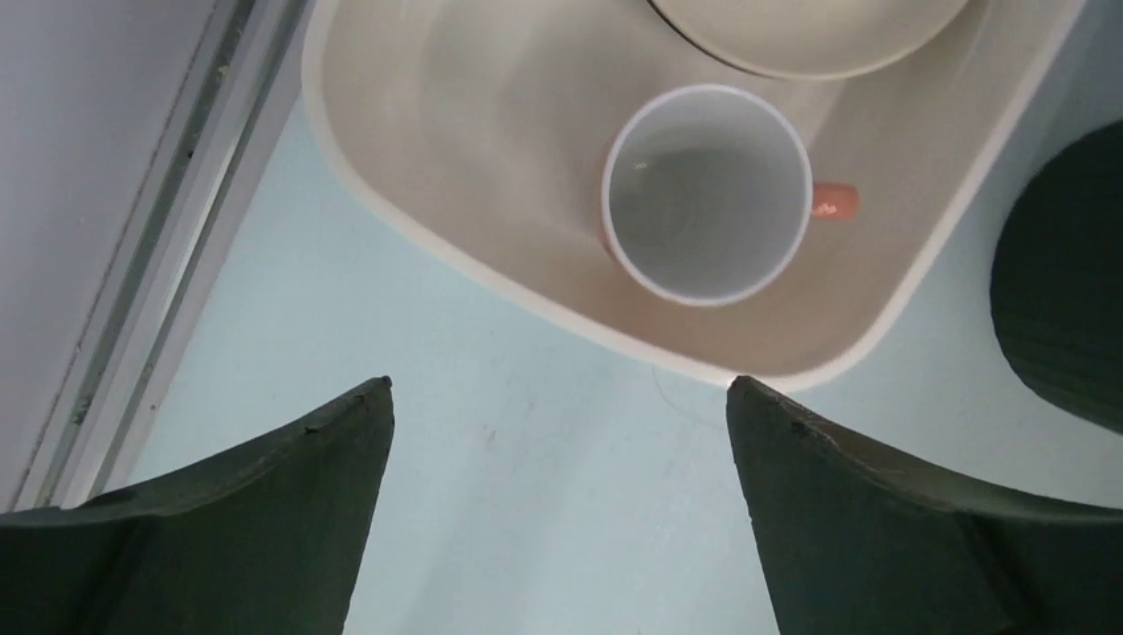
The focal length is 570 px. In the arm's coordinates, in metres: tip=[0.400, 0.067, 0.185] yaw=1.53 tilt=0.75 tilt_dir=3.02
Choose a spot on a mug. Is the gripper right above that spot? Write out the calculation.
Mug: at (711, 195)
Where the gripper would land: (542, 314)
Offset right in the picture ≈ 0.090 m
Offset up in the picture ≈ 0.065 m
Picture right, in the arm's axes = (cos(yaw), sin(yaw)) = (cos(1.53), sin(1.53)) = (0.041, 0.999)
Picture up, in the arm's axes = (-sin(yaw), cos(yaw)) = (-0.999, 0.041)
Move = offset right × picture right + offset up × picture up = 0.090 × (0.041, 0.999) + 0.065 × (-0.999, 0.041) = (-0.061, 0.093) m
Target = tip + move = (0.400, 0.067) + (-0.061, 0.093) = (0.339, 0.160) m
Length of the move = √((-0.061)² + 0.093²) = 0.111 m
Lined up (within 0.02 m)? 0.111 ≥ 0.02, so no
